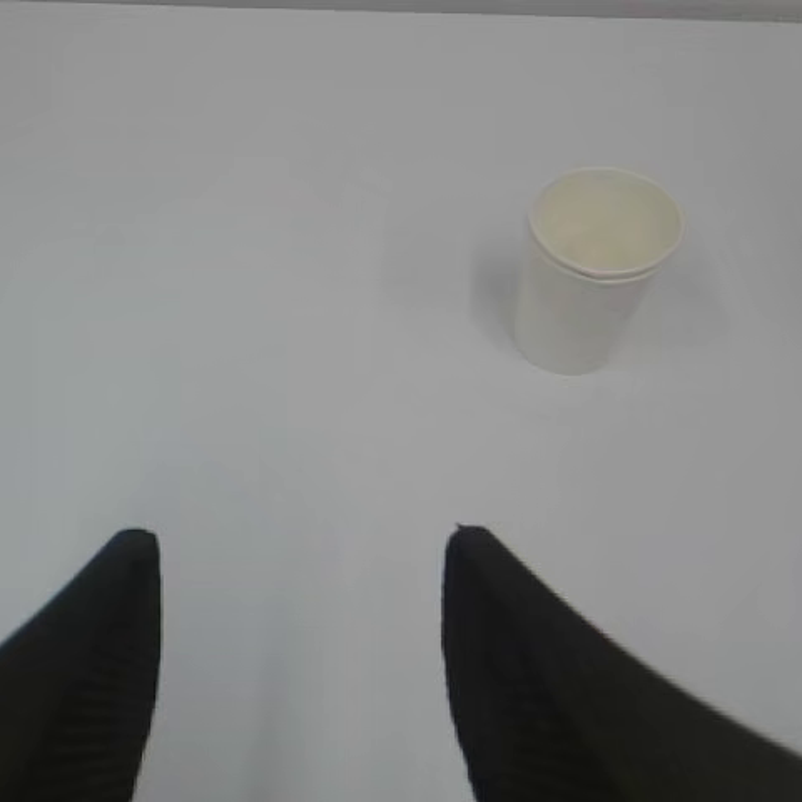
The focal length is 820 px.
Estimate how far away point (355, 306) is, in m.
0.474
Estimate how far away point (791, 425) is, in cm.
41.4
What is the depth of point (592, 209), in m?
0.420
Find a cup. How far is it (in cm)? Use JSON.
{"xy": [605, 224], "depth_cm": 42.3}
